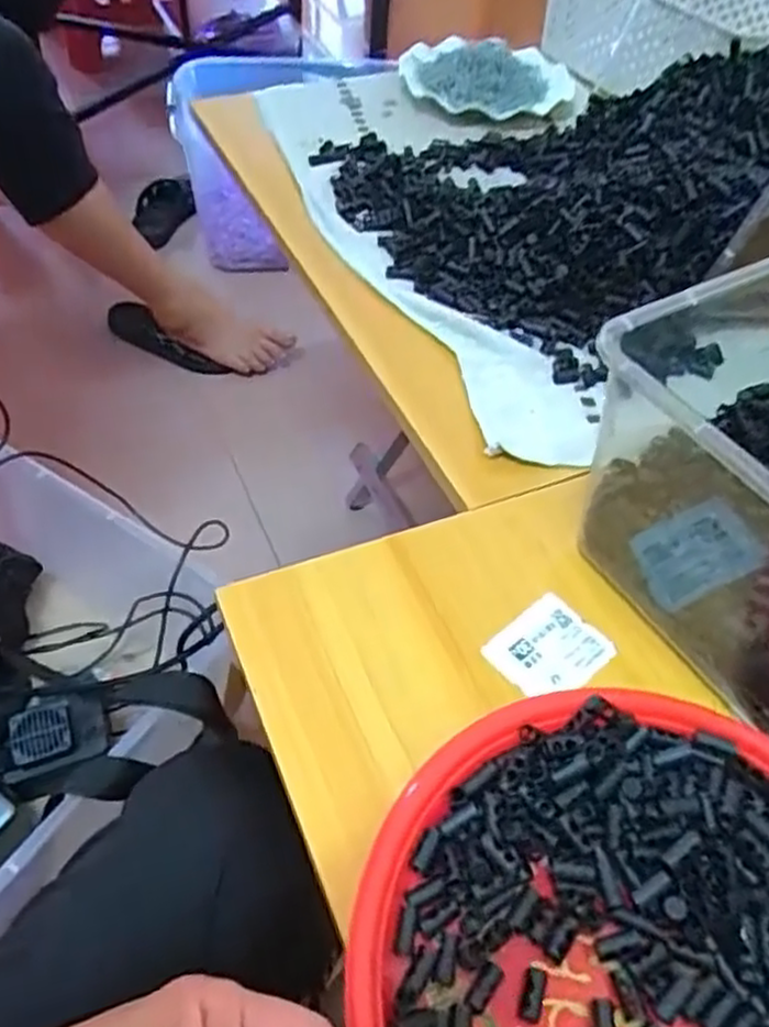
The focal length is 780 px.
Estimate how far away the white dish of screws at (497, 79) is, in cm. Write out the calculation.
Edge pixels: (398, 65), (576, 89)
Actual size ≈ 19.4 cm
Size in the image = √((576 − 398)² + (89 − 65)²) = 180 px
Depth = focal length × actual size / size in the image = 780 × 19.4 / 180 = 84.1 cm
